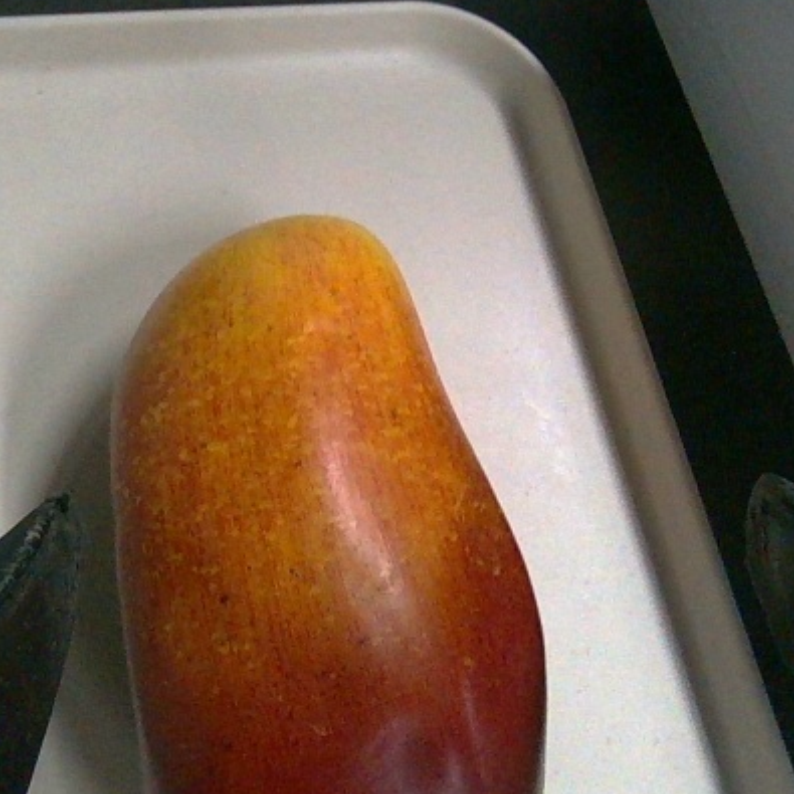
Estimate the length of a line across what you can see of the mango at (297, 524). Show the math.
Actual size ≈ 5.5 cm
Opposite edges: (116, 545), (498, 502)
Size in pixels = √((498 - 116)² + (545 - 502)²) = 384 px
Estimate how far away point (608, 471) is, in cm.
17.1
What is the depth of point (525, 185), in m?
0.192
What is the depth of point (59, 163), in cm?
17.6
